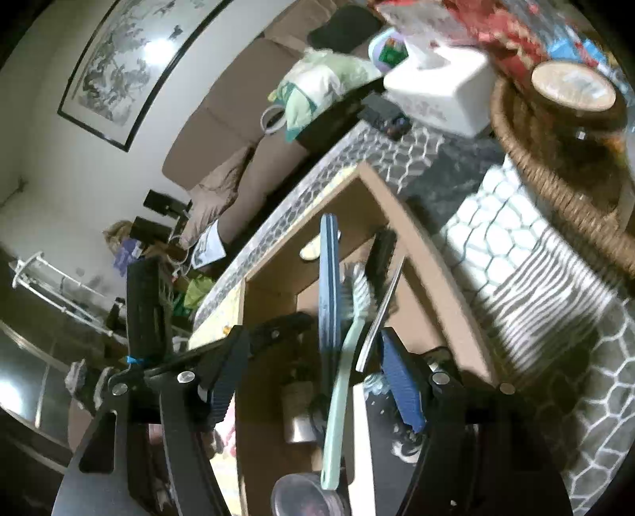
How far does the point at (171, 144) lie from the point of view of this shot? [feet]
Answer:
4.6 feet
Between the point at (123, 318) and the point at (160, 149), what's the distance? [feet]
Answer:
4.2 feet
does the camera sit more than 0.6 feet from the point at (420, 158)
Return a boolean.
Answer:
true
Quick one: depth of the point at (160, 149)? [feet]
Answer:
4.6 feet
